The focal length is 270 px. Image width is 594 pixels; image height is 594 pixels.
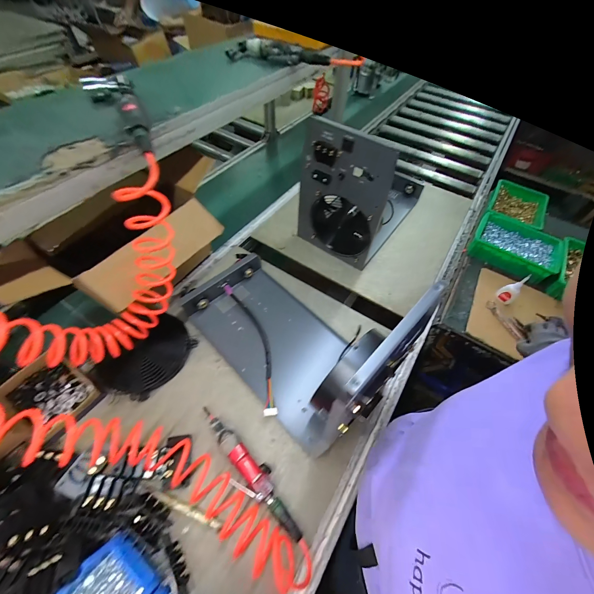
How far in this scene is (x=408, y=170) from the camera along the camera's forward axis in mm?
1158

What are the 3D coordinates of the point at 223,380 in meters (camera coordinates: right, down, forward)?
(-0.174, 0.200, 0.650)

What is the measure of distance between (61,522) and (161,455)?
175 millimetres

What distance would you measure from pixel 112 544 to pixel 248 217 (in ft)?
4.135

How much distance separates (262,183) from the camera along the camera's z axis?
1241 mm

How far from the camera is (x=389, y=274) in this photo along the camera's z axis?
0.841 m

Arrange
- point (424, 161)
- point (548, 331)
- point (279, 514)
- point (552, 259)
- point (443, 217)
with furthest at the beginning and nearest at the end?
point (424, 161), point (443, 217), point (552, 259), point (548, 331), point (279, 514)

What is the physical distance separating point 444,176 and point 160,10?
2.129 m

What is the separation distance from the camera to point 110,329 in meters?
0.545

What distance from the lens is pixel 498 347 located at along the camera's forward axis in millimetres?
694

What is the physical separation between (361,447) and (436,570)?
0.407 metres

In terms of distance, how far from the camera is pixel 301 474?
1.851 feet

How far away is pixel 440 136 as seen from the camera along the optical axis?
125.6cm

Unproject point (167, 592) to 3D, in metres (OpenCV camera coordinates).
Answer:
(-0.202, 0.462, 0.427)

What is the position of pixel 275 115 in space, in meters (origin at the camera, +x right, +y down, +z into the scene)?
(-0.100, -0.854, 1.285)

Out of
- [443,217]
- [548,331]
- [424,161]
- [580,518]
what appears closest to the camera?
[580,518]

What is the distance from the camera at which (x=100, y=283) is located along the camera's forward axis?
1.867 ft

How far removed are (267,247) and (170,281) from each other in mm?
386

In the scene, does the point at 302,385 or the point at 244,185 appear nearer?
the point at 302,385

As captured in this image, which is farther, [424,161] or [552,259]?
[424,161]

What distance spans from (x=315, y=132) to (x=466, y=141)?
1026mm

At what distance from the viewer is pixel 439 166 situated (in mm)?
1210

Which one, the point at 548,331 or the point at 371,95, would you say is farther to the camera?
the point at 371,95
